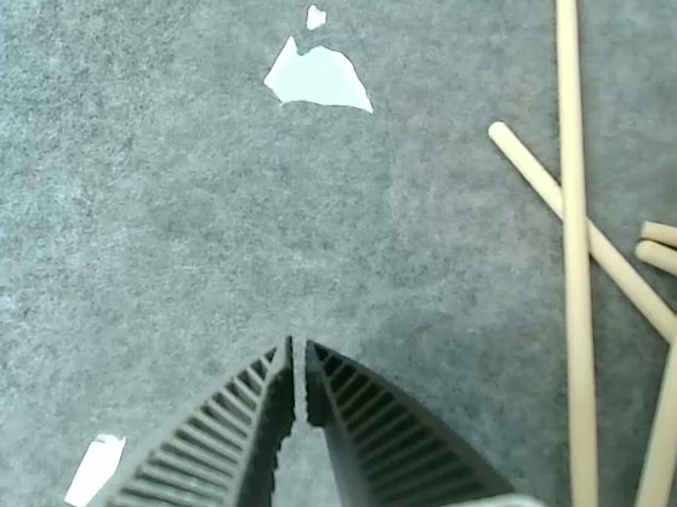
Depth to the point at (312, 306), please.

Estimated at 148 mm.

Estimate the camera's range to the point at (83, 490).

I'd say 148 mm.

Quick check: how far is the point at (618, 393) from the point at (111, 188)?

Estimated: 151 mm.

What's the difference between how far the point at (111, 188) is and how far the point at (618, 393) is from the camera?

My estimate is 37 mm.

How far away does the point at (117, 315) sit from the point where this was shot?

About 158 mm.

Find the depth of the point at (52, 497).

The point at (52, 497) sits about 150 mm away.

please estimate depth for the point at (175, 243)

About 160 mm.

